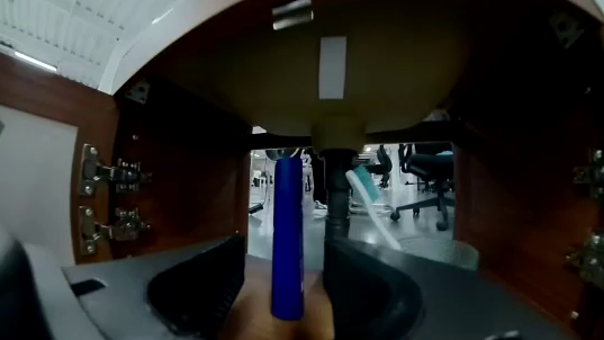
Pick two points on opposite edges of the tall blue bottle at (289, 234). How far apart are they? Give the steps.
Actual size ≈ 2.8 cm
Opposite edges: (272, 235), (303, 234)
Size in pixels = √((303 - 272)² + (235 - 234)²) = 31 px
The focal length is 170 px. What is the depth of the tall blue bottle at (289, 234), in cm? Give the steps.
Distance from the camera = focal length · actual size / size in pixels = 170 · 2.8 / 31 = 15.4 cm
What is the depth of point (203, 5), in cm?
9.3
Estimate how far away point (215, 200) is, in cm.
38.3
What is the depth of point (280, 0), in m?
0.080
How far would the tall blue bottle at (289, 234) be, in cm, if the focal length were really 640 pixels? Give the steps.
Distance from the camera = focal length · actual size / size in pixels = 640 · 2.8 / 31 = 57.8 cm
